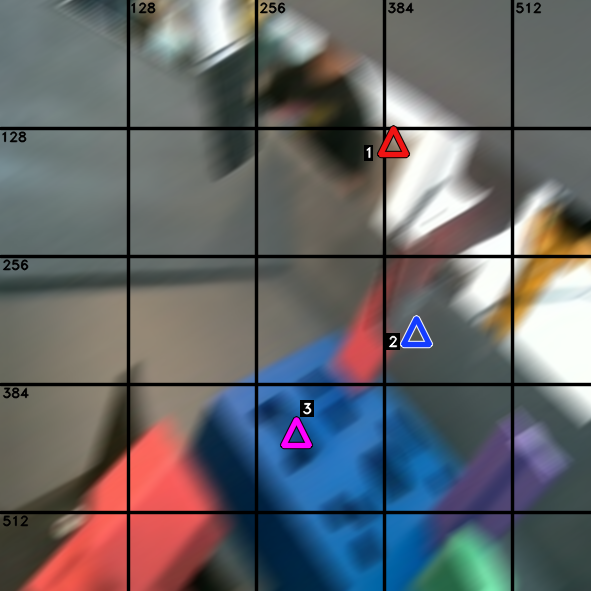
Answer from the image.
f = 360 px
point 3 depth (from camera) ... 30.2 cm
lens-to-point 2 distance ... 54.3 cm
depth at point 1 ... 125.8 cm
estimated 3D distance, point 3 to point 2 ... 30.9 cm
